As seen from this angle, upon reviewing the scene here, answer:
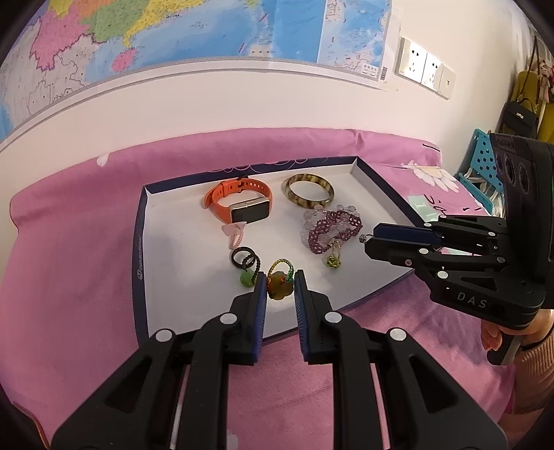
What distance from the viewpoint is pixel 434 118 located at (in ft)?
1.342

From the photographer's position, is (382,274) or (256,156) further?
(256,156)

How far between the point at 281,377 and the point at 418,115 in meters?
0.571

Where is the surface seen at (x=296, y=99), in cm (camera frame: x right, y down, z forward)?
(2.8, -19.6, 29.4)

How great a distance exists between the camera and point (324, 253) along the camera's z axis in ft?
0.672

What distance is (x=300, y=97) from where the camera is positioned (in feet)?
0.963

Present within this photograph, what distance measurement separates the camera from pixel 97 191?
231 mm

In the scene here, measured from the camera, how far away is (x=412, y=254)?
0.424 ft

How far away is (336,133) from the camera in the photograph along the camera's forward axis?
346 millimetres

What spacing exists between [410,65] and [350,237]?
0.393m

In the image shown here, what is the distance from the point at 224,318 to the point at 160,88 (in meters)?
0.291

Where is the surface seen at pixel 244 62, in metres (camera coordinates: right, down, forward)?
(-0.046, -0.220, 0.228)

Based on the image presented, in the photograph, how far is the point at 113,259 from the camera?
0.168 meters

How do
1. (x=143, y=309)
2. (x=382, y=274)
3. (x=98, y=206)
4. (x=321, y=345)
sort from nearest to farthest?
(x=321, y=345)
(x=143, y=309)
(x=382, y=274)
(x=98, y=206)

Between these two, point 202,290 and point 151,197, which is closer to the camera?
point 202,290

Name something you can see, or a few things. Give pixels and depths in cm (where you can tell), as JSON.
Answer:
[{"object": "purple beaded bracelet", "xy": [334, 230]}, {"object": "orange smartwatch", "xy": [239, 203]}, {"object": "pale pink clip", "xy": [236, 233], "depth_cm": 20.3}, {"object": "white tray", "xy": [166, 249], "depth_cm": 18.4}, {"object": "green charm", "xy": [247, 279], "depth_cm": 16.9}, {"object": "tortoiseshell bangle", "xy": [309, 191]}]

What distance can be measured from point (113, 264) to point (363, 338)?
0.221 m

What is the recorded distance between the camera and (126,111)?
0.209m
